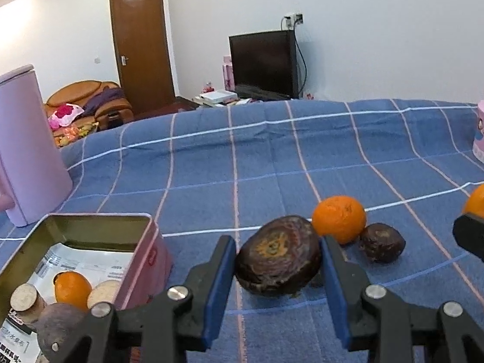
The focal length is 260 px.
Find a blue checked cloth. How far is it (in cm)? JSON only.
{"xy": [370, 157], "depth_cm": 35.8}
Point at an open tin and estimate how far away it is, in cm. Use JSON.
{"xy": [68, 226], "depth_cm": 20.7}
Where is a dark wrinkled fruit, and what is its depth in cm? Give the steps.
Position in the image: (278, 262)
Endpoints: (245, 289), (314, 229)
Size in the image = sqrt((314 - 245)^2 + (289 - 229)^2) = 91 px
True size: about 4.0 cm
Distance from the camera = focal length * true size / size in the image = 260 * 4.0 / 91 = 11.4 cm
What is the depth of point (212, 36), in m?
2.512
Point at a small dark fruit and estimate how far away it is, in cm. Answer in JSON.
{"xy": [382, 242], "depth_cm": 19.0}
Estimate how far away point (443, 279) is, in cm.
16.9
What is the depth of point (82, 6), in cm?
250.5
